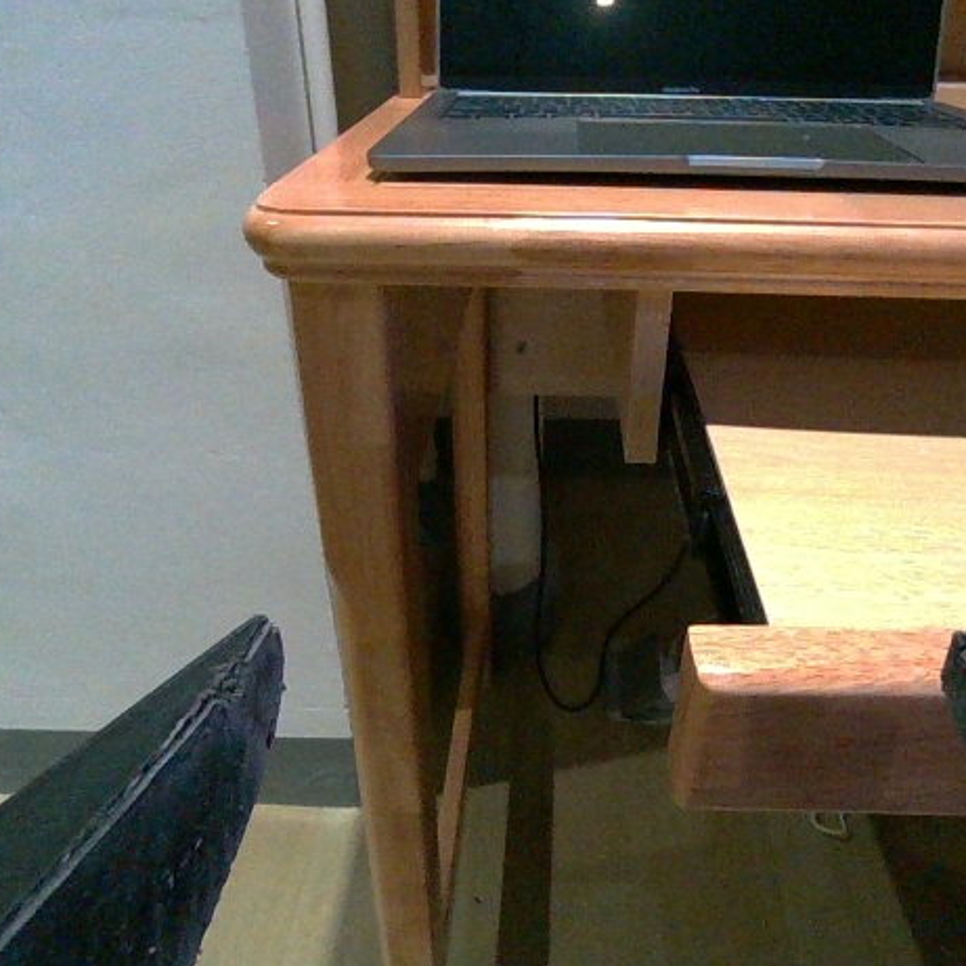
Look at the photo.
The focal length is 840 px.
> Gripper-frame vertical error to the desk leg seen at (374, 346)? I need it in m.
It's 0.051 m down in the gripper's frame.
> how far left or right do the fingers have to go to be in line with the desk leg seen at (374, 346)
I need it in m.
Just about 0.073 m left.
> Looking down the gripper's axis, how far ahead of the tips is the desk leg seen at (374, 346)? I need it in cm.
23.6 cm in the pointing direction.
